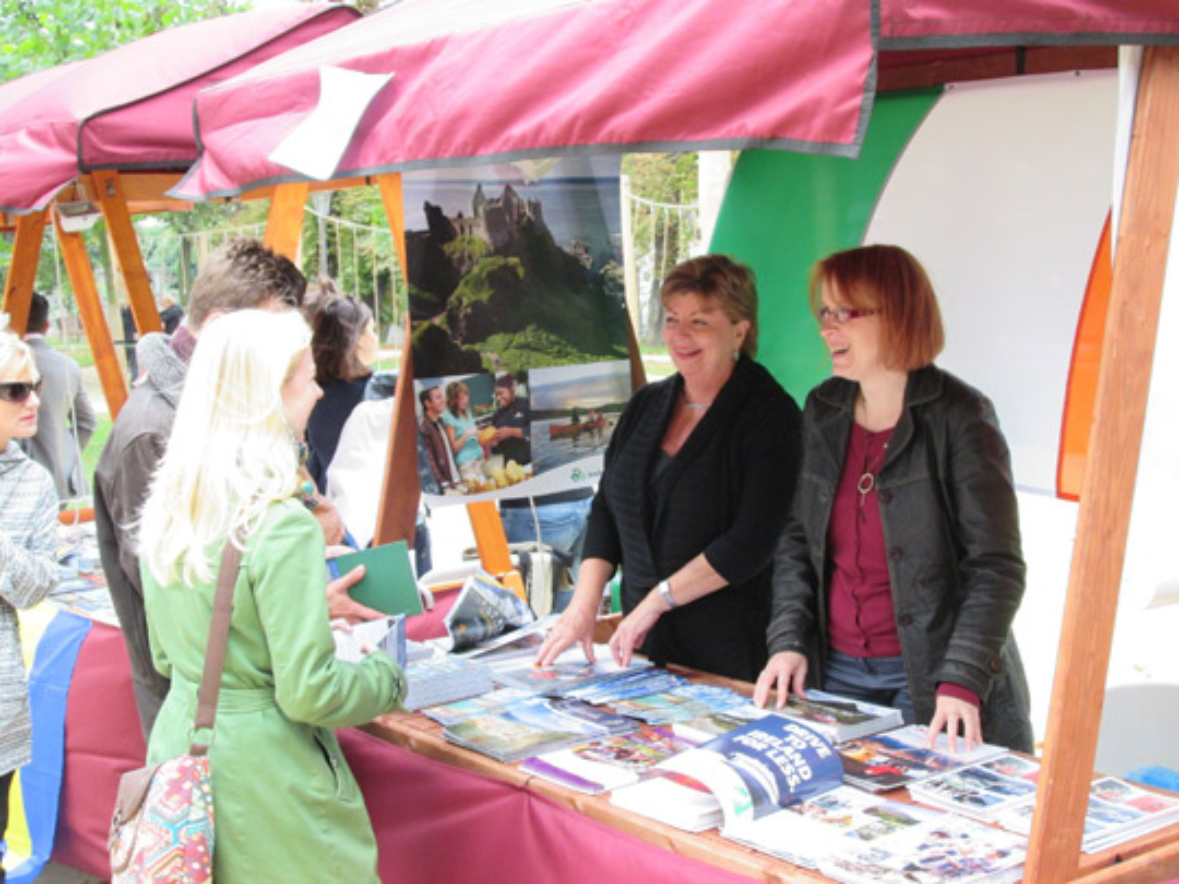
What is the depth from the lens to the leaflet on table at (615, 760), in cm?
220.7
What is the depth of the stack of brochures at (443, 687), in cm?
266.6
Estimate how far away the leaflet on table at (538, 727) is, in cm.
240.2
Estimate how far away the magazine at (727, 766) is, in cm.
198.0
